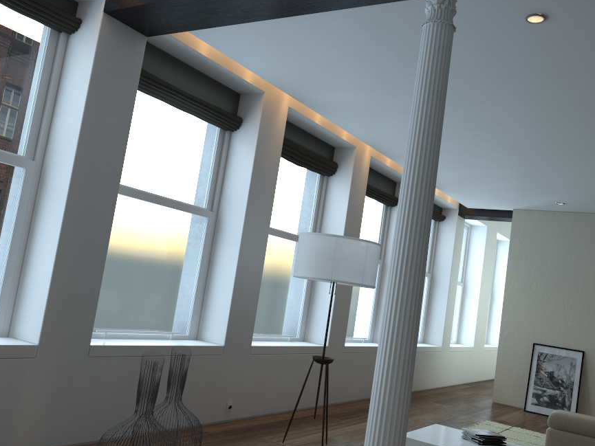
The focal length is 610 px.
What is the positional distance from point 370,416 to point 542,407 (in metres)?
6.95

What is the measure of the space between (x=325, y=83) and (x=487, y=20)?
5.77 ft

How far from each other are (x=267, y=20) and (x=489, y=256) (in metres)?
9.09

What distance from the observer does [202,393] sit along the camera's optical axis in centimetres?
518

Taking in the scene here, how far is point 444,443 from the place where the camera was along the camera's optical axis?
4997 millimetres

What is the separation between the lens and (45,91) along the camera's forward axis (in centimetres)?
419

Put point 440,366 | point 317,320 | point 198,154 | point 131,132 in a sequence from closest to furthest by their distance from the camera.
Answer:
1. point 131,132
2. point 198,154
3. point 317,320
4. point 440,366

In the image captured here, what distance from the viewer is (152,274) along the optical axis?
16.6 feet

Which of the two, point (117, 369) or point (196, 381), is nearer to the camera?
point (117, 369)

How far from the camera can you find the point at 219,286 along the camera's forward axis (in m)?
5.52

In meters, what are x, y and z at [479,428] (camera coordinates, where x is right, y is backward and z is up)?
(2.05, -6.83, -2.31)

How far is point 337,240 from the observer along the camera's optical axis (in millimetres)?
4808

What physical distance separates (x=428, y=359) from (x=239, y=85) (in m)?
5.86

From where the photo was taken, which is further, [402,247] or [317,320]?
[317,320]

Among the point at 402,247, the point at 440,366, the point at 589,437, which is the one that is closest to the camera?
the point at 402,247

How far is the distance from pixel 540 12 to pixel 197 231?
3319 millimetres

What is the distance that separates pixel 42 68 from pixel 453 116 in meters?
3.39

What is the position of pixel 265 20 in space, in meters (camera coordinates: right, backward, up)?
(-0.21, -4.09, 1.36)

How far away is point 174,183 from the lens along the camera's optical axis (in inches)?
207

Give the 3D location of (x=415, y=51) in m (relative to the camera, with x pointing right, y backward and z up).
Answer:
(0.82, -4.20, 1.19)

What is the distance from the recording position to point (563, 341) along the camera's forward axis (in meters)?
8.80

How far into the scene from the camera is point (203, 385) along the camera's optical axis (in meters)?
5.19

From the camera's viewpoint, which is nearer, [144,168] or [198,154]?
[144,168]
